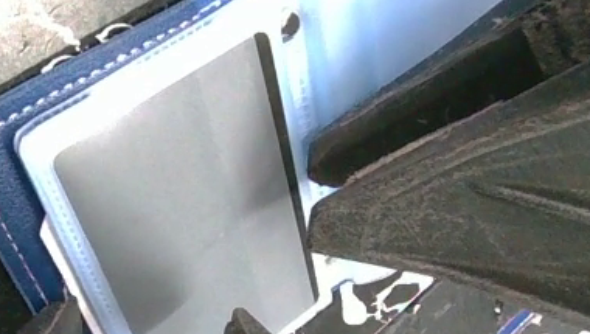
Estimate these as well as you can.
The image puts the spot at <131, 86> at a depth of 13.1 cm.
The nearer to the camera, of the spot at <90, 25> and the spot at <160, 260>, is the spot at <90, 25>.
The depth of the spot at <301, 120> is 16.4 cm.
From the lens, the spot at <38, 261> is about 13.2 cm away.
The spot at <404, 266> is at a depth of 14.8 cm.
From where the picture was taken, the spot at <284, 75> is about 15.6 cm away.
